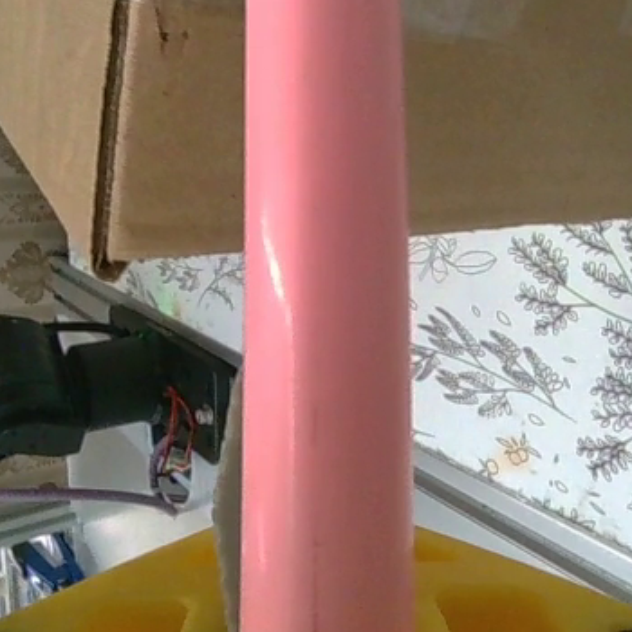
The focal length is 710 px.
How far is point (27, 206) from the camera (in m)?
0.760
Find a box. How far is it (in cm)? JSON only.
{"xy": [602, 9], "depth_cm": 13.6}
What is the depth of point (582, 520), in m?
0.235
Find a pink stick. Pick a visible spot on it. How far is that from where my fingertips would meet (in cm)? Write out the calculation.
Where the fingertips would meet: pixel (313, 553), depth ≈ 9.3 cm
Pink stick: pixel (325, 620), depth ≈ 5.2 cm
Ahead = object depth - fingertip depth = 5.2 - 9.3 = -4.1 cm
Right of the fingertips ≈ 0.0 cm
Down from the fingertips ≈ -1.1 cm
Total distance = sqrt(ahead^2 + right^2 + down^2) = sqrt((-4.1)^2 + 0.0^2 + (-1.1)^2) = 4.2 cm
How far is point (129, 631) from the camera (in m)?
0.071
